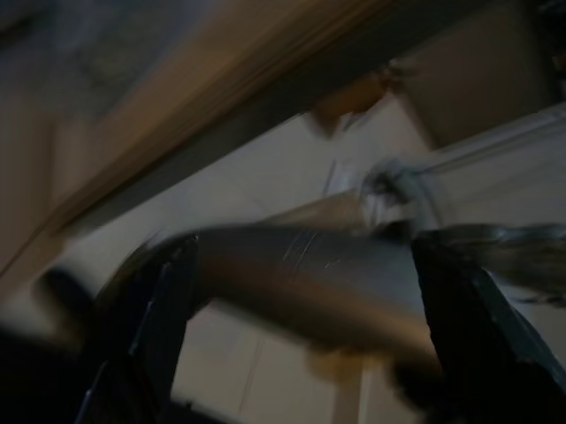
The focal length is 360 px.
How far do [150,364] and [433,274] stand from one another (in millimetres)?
72

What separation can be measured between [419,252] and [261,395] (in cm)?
86.8

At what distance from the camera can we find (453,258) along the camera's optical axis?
88 millimetres

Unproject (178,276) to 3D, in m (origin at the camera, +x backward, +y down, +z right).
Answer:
(-0.092, 0.017, -0.028)

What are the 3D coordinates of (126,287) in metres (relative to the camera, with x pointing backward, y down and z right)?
(-0.078, 0.017, -0.035)

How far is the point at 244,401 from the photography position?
2.664 feet

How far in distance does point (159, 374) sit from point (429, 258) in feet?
0.239

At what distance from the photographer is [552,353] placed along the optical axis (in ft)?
0.212

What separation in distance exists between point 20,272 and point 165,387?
2.136ft

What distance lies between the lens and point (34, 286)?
0.591 m

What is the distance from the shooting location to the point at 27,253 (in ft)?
1.947

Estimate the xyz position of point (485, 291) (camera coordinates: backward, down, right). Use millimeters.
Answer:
(-76, 17, 44)

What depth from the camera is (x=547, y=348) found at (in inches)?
2.57

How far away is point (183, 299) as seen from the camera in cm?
9.6

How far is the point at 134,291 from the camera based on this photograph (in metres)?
0.076

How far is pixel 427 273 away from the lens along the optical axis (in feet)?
0.316
